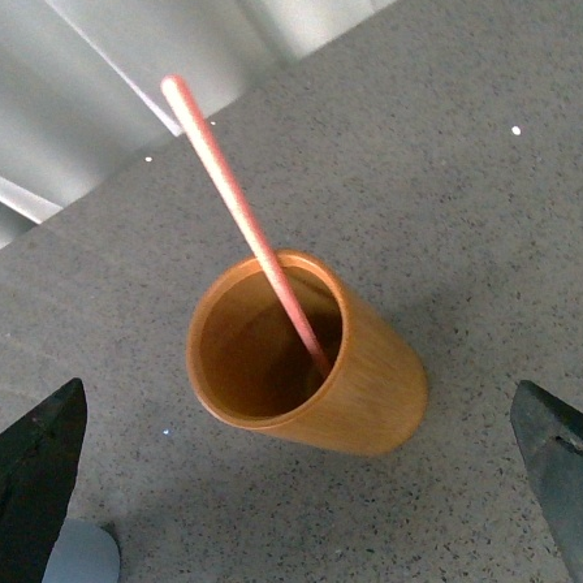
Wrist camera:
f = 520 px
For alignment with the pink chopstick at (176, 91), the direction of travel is left.
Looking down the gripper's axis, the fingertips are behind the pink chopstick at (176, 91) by 127 millimeters.
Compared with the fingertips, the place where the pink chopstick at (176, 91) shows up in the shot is higher.
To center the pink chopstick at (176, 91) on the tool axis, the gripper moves 34 millimeters left and 33 millimeters up.
